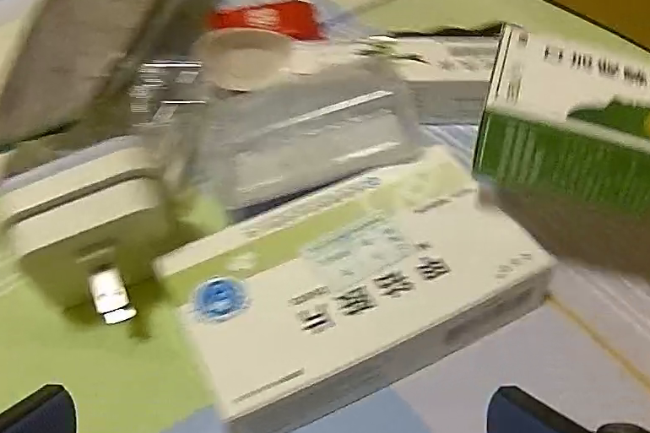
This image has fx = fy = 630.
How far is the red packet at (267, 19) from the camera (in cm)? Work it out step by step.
Actual size ≈ 6.3 cm
Edges: (208, 19), (320, 19)
Size in pixels = 320 − 208 = 112 px
Distance from the camera = focal length × actual size / size in pixels = 630 × 6.3 / 112 = 35.4 cm
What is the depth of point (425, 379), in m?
0.206
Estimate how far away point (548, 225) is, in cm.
24.4
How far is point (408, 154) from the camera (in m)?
0.251
